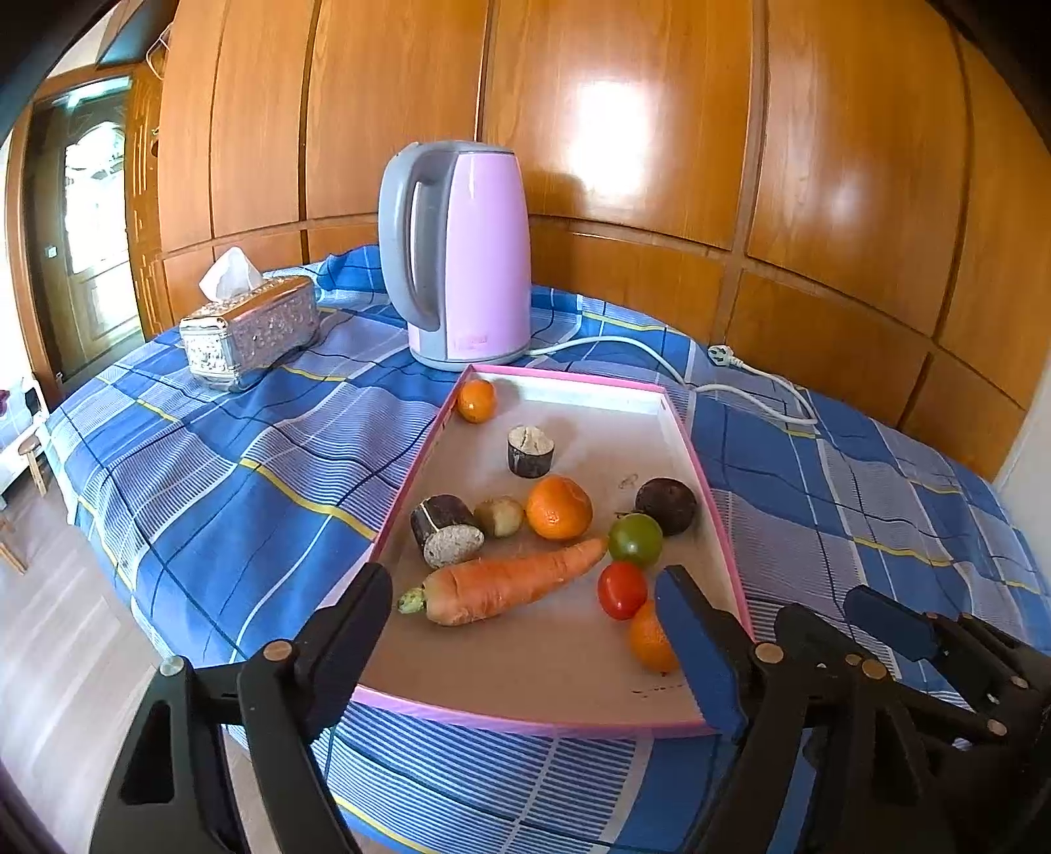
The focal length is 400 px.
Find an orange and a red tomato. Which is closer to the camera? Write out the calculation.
Orange: at (556, 505), depth ~ 22.5 cm
Red tomato: at (622, 582), depth ~ 19.3 cm
Compare the depths: 19.3 < 22.5
Closer: red tomato
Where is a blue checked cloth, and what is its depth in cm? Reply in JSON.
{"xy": [224, 514], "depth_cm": 23.0}
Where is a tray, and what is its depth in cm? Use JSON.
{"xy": [545, 668], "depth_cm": 17.4}
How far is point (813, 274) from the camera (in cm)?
41.7
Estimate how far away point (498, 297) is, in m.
0.390
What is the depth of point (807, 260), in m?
0.409
